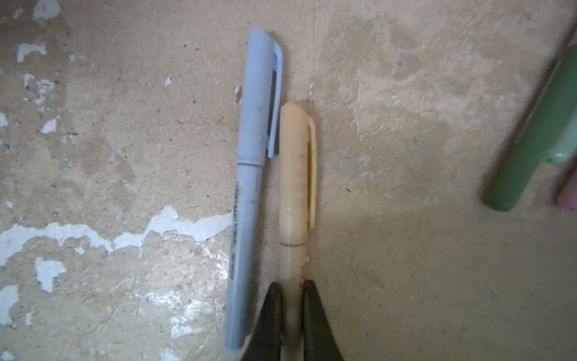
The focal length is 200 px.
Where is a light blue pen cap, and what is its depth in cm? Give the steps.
Location: (257, 136)
Edge pixels: (254, 165), (267, 32)
Apparent span = √((267 − 254)² + (165 − 32)²) = 134 px
Actual span ≈ 5.6 cm
Distance from the camera = focal length × actual span ÷ apparent span = 200 × 5.6 ÷ 134 = 8.4 cm
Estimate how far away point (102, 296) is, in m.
0.102
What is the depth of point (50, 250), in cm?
10.3
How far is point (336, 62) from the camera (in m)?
0.102
